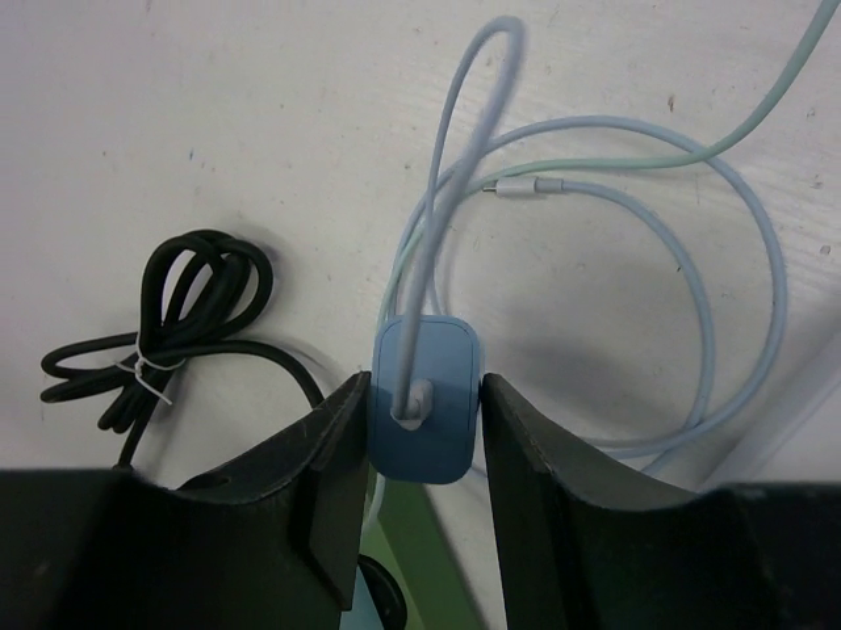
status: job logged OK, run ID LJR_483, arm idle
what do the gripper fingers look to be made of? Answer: They look like black plastic.
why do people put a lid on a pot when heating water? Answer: It traps heat so the water boils sooner.
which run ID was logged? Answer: LJR_483
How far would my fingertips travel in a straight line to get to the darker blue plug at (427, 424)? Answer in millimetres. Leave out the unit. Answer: 15
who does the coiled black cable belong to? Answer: Can't tell who owns it from a photo.
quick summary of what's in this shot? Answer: A dark gripper is holding a small blue block with a pale cable plugged into it, above a scuffed white surface with more cables lying around, including a tied black one.
